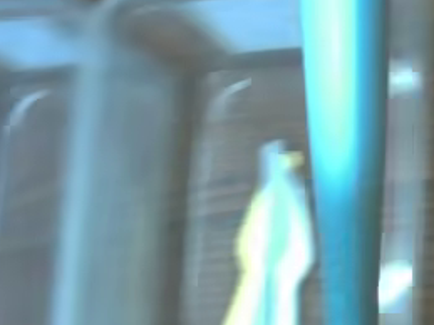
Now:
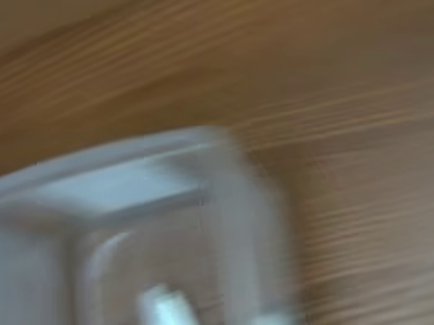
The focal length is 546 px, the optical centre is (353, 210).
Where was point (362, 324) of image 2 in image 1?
out of view
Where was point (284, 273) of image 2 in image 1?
[418, 156]
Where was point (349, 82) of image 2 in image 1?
out of view
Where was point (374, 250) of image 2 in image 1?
out of view
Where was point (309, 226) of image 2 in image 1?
out of view
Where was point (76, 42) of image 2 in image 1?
out of view
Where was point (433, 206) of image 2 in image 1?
out of view
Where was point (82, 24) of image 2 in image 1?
out of view
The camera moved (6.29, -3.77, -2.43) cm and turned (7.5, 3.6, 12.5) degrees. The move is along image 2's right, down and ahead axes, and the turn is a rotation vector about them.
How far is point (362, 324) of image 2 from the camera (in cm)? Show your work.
Match in image 1: out of view, so can't triangulate
Depth ≈ 34.8 cm
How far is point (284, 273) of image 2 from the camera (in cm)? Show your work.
Match in image 1: (418, 156)
Lens distortion: small
With the camera's turn undone = (418, 156) rotated by (-7.5, -3.6, -12.5) degrees = (378, 218)
Shift in x = 378 - 284 = 94 px
Pixels from centre = 378 - 353 = 25 px
Depth = (focal length · move right - pixels from centre · move ahead) / shift = (546 · 6.29 - 25 · (-2.43)) / 94 = (3434.34 - (-60.75)) / 94 = 3495.09 / 94 = 37.2 cm
